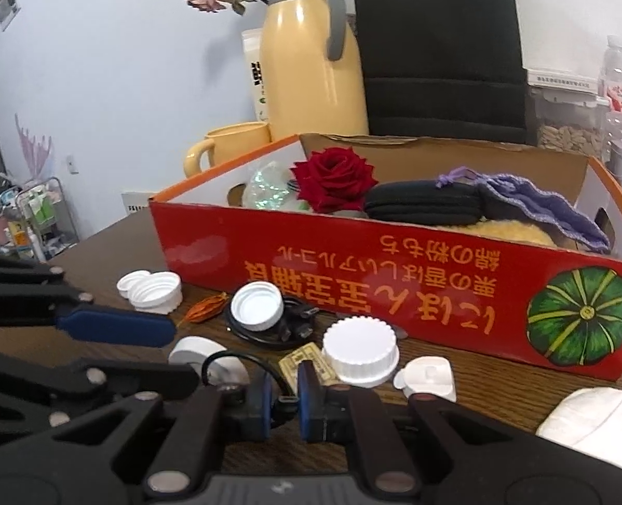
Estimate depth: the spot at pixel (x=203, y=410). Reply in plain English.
Approximately 7.8 cm.
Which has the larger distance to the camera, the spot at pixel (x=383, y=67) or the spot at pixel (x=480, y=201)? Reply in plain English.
the spot at pixel (x=383, y=67)
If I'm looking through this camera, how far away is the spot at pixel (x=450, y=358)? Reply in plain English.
About 19.3 cm from the camera.
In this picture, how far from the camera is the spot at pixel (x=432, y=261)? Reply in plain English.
I'd estimate 18.0 cm.
